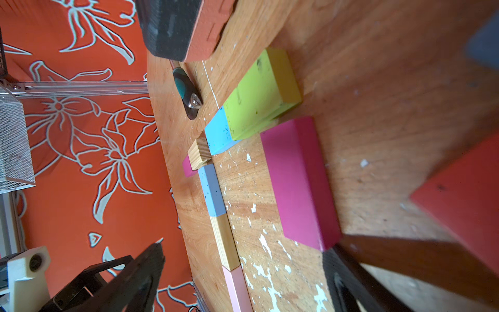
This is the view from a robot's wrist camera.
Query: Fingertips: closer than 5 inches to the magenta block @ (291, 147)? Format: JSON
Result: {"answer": true}
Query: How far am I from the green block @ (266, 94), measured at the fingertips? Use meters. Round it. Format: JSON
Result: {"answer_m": 0.08}
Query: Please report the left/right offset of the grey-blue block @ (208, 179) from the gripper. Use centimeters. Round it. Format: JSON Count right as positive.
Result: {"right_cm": -5}
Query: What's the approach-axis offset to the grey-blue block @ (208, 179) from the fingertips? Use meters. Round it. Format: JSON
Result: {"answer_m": 0.12}
